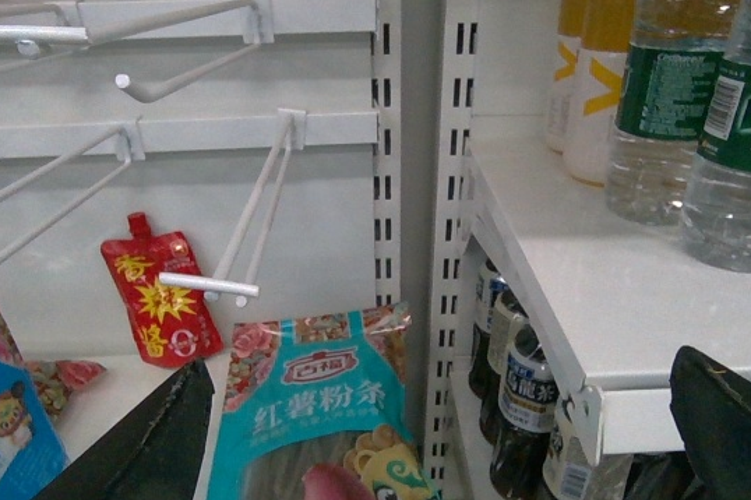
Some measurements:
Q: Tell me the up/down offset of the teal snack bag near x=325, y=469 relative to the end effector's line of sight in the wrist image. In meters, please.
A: Down: 0.29 metres
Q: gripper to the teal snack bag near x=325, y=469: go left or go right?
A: Left
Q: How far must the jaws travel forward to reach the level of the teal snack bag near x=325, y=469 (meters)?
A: 0.22 metres
